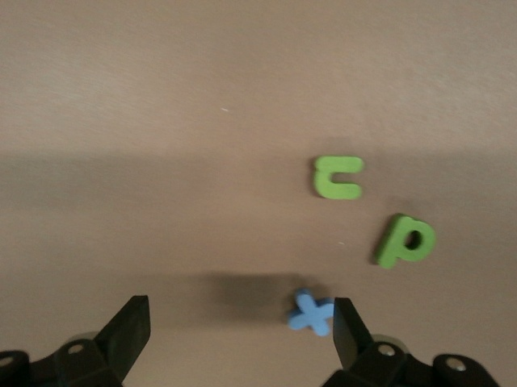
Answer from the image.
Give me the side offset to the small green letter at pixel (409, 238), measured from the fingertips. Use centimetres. Right by 9.6 cm.
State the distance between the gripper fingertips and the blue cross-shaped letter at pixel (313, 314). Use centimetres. 4.5 cm.
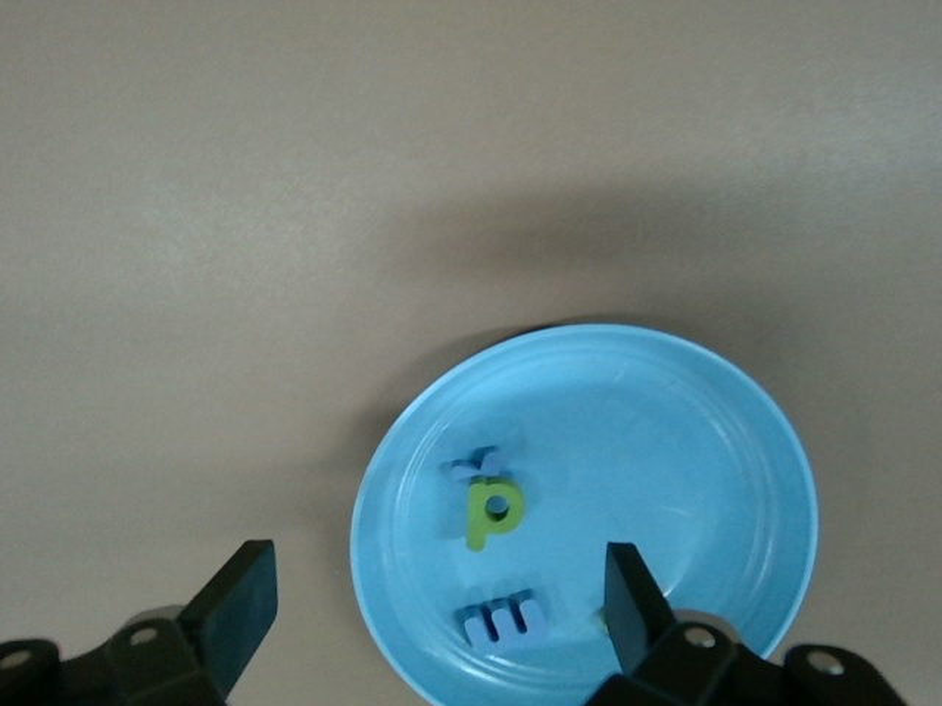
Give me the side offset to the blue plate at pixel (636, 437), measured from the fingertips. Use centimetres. Right by 8.2 cm.
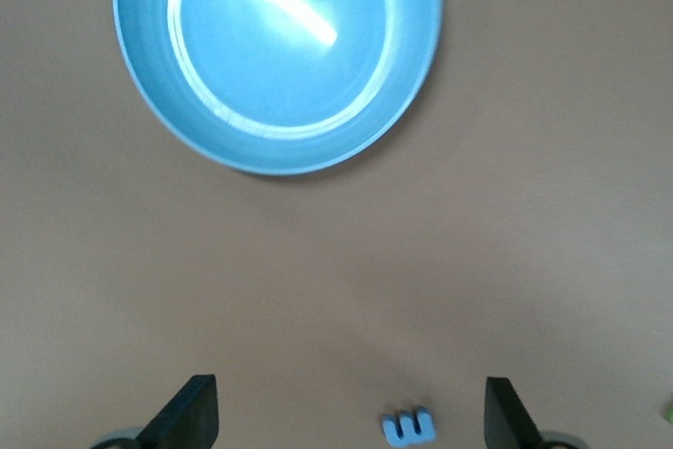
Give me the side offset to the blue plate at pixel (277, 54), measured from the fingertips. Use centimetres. Left by 5.7 cm.
